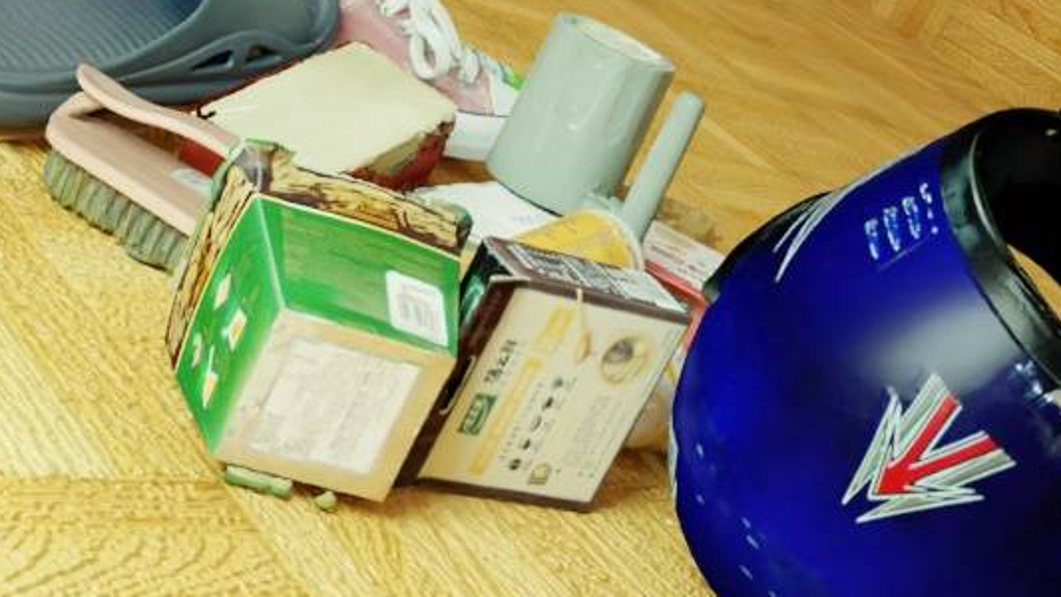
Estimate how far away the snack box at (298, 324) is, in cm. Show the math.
Endpoints: (371, 183), (258, 490)
Actual size ≈ 13.9 cm
Apparent size = √((371 − 258)² + (490 − 183)²) = 327 px
Focal length ≈ 1830 px
Distance from the camera = focal length × actual size / apparent size = 1830 × 13.9 / 327 = 77.8 cm
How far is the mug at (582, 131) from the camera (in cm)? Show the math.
Endpoints: (637, 40), (552, 213)
Actual size ≈ 11.5 cm
Apparent size = √((637 − 552)² + (213 − 40)²) = 193 px
Distance from the camera = focal length × actual size / apparent size = 1830 × 11.5 / 193 = 109.0 cm
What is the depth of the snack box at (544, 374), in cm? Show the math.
Endpoints: (583, 259), (502, 498)
Actual size ≈ 11.5 cm
Apparent size = √((583 − 502)² + (498 − 259)²) = 252 px
Distance from the camera = focal length × actual size / apparent size = 1830 × 11.5 / 252 = 83.5 cm
